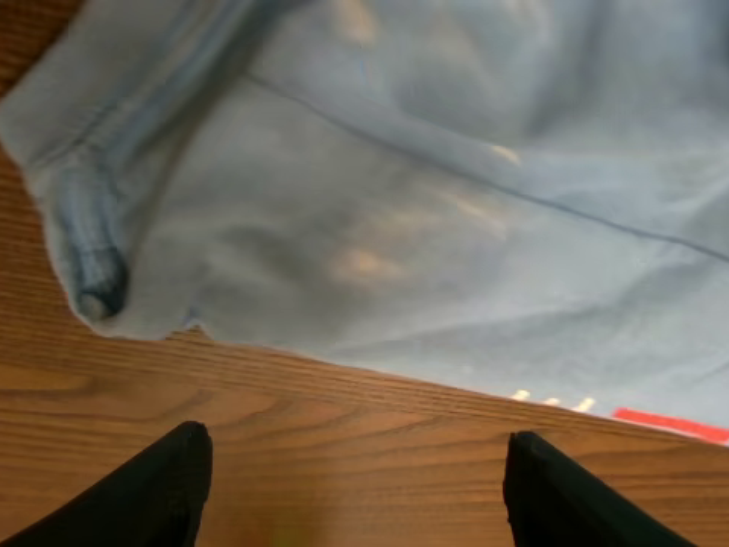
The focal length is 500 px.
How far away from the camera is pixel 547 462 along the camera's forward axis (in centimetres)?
7.8

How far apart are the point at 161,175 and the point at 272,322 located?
2.40 inches

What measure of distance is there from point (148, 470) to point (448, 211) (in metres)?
0.109

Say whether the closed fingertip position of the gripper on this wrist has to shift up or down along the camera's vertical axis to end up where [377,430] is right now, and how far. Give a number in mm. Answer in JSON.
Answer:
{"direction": "down", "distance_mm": 32}

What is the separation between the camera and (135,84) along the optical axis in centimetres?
12.6

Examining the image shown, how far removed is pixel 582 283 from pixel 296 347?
0.102m

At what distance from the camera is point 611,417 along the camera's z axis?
0.209 meters

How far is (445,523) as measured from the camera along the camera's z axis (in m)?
0.248

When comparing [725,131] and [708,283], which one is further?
[708,283]

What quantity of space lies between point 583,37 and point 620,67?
0.046 ft

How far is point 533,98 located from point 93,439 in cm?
20.7

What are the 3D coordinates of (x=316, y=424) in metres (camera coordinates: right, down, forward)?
(-0.020, 0.062, 0.203)

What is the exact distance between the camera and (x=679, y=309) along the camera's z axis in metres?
0.177

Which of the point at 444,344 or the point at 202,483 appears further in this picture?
the point at 444,344

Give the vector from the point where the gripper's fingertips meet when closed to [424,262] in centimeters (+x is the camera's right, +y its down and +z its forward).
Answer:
(2.1, -3.8, 6.5)

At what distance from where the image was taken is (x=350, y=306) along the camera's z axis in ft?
0.555

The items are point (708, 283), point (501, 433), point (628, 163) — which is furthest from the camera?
point (501, 433)

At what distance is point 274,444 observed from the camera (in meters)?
0.208

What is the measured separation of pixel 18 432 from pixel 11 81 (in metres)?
0.142

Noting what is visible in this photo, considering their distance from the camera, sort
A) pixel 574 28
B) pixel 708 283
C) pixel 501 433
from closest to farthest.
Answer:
1. pixel 574 28
2. pixel 708 283
3. pixel 501 433

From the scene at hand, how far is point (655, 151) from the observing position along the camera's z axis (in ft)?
0.471

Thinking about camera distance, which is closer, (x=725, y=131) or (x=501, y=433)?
(x=725, y=131)

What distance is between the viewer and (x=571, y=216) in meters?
0.154

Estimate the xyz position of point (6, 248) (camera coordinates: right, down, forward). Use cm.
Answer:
(-11.0, -0.8, 15.0)

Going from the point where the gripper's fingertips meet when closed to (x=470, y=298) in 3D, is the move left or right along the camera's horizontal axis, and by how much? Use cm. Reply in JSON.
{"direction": "right", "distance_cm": 3.8}

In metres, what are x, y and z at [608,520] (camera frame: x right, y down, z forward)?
(0.030, 0.031, 0.061)

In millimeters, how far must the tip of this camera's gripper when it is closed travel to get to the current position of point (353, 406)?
104
